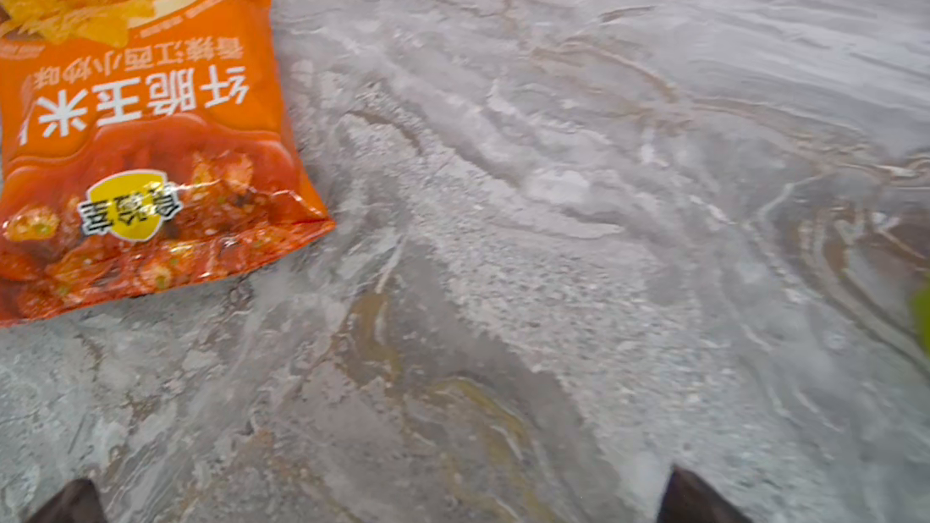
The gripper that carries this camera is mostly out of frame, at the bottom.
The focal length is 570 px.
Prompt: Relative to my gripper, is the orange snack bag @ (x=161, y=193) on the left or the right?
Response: left

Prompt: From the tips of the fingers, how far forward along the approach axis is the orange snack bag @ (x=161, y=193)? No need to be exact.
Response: 11 centimetres

